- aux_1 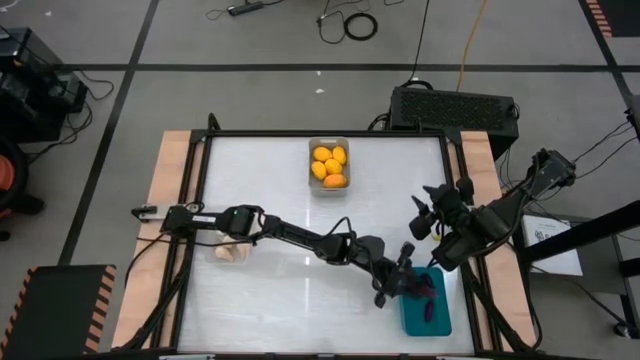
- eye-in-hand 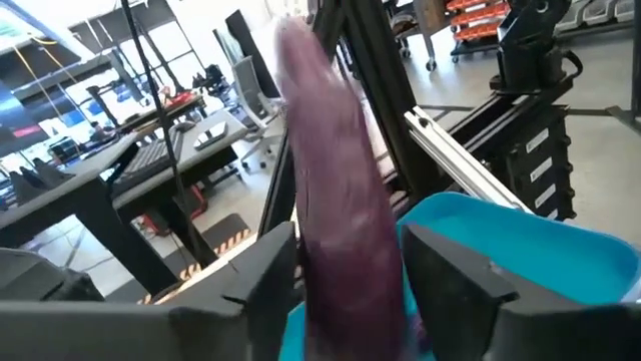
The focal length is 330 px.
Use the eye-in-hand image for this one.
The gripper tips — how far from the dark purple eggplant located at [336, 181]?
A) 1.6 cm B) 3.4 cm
B
